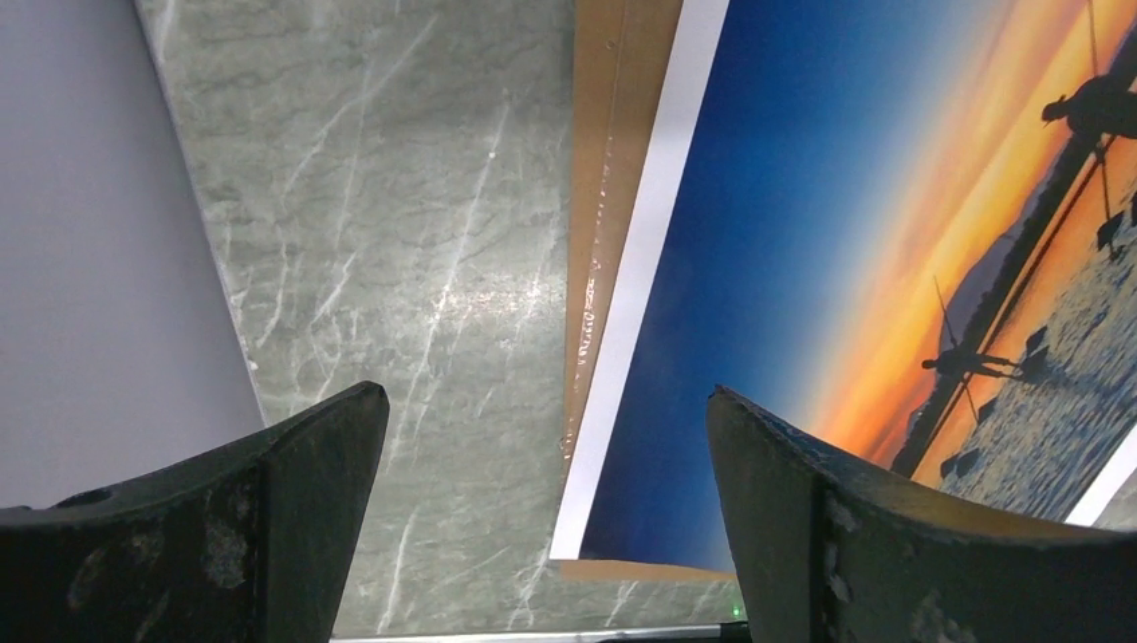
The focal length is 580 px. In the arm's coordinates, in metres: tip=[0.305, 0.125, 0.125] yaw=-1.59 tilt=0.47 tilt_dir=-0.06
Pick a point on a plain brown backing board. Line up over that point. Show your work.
Plain brown backing board: at (625, 27)
Spot straight below the gripper: (549, 258)
Error right in the image ≈ 0.028 m
Error up in the image ≈ 0.093 m
Image right, in the arm's axes = (cos(yaw), sin(yaw)) = (cos(-1.59), sin(-1.59)) = (-0.019, -1.000)
Image up, in the arm's axes = (-sin(yaw), cos(yaw)) = (1.000, -0.019)
Move = error right * image right + error up * image up = 0.028 * (-0.019, -1.000) + 0.093 * (1.000, -0.019) = (0.092, -0.030) m
Target = tip + move = (0.305, 0.125) + (0.092, -0.030) = (0.397, 0.095) m
Length of the move = sqrt(0.092^2 + (-0.030)^2) = 0.097 m
Already lined up (within 0.02 m)? 0.097 >= 0.02, so no
